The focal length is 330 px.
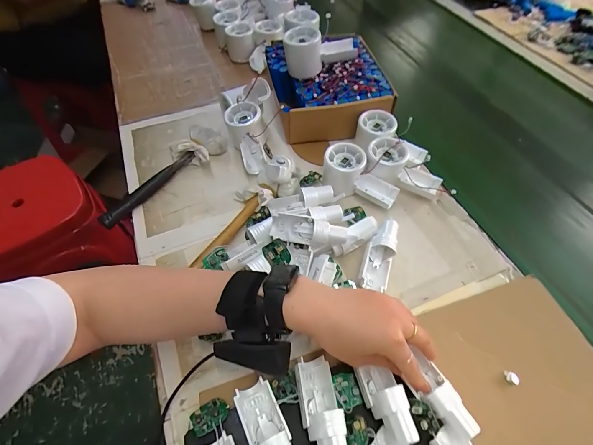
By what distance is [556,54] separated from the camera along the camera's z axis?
73.4 cm

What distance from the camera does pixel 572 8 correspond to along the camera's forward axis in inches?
33.26

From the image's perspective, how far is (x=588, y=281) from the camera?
2.384 feet

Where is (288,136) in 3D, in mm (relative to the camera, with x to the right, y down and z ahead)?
(-13, -144, 548)

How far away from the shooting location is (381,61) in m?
1.083

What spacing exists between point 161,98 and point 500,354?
0.686m

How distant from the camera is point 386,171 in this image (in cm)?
47.1

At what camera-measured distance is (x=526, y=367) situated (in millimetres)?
344

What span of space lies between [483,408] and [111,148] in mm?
1466

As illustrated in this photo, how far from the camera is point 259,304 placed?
0.282 m

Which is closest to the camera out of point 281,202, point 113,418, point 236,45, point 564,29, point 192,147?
point 281,202

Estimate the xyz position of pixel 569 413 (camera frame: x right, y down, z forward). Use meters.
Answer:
(0.267, 0.187, 0.318)

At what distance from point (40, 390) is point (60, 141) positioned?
0.989 meters

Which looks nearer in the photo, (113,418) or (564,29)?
(564,29)

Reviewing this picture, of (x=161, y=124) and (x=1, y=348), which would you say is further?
(x=161, y=124)

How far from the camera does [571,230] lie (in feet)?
2.429

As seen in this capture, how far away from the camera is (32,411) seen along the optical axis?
95.3 centimetres

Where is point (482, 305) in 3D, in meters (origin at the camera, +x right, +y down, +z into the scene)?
(0.220, 0.099, 0.385)

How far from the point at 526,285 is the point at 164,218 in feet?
1.558

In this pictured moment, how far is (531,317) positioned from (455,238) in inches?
4.95

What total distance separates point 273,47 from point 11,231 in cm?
75.9

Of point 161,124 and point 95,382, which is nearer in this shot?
point 161,124

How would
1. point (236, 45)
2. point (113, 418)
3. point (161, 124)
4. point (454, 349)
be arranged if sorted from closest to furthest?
1. point (454, 349)
2. point (161, 124)
3. point (236, 45)
4. point (113, 418)
